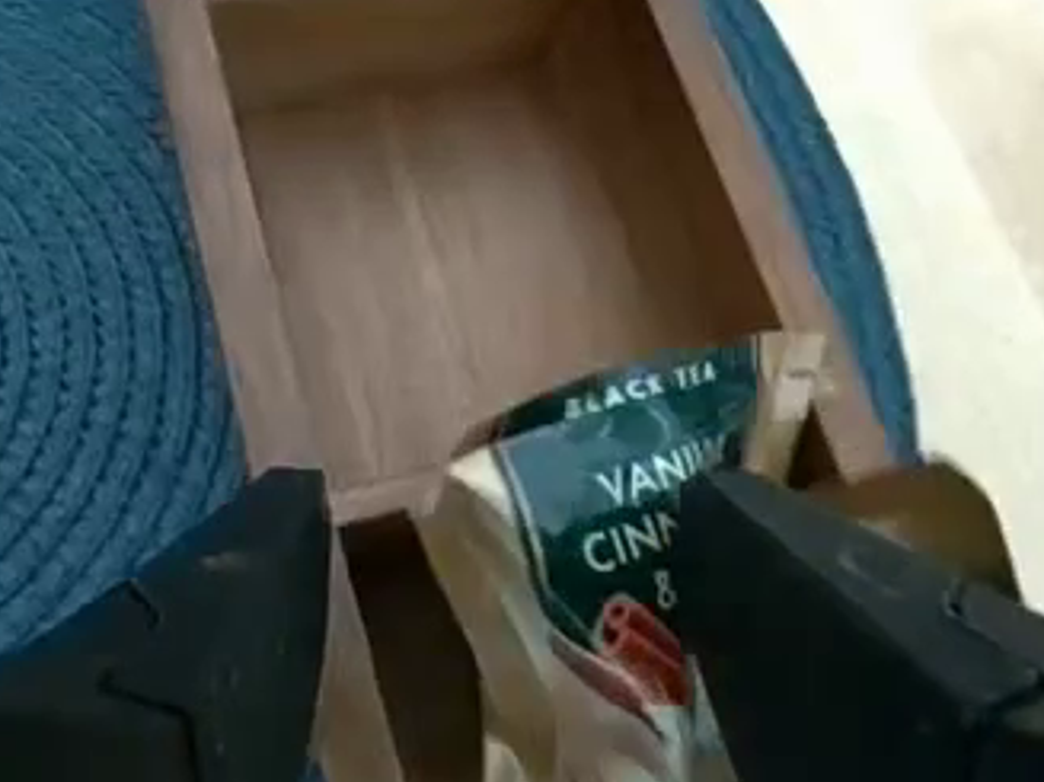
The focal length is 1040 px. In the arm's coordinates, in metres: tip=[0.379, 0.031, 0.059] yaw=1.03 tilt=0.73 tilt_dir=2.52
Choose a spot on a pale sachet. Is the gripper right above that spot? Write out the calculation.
Pale sachet: pixel (633, 572)
Where the gripper would land: (507, 495)
Offset right in the image ≈ 0.013 m
Offset up in the image ≈ -0.008 m
Image right, in the arm's axes = (cos(yaw), sin(yaw)) = (cos(1.03), sin(1.03)) = (0.515, 0.857)
Image up, in the arm's axes = (-sin(yaw), cos(yaw)) = (-0.857, 0.515)
Move = offset right × image right + offset up × image up = 0.013 × (0.515, 0.857) + (-0.008) × (-0.857, 0.515) = (0.014, 0.007) m
New position = tip + move = (0.379, 0.031) + (0.014, 0.007) = (0.393, 0.038) m
Distance to move = √(0.014² + 0.007²) = 0.016 m
Lined up (within 0.02 m)? 0.016 < 0.02, so yes
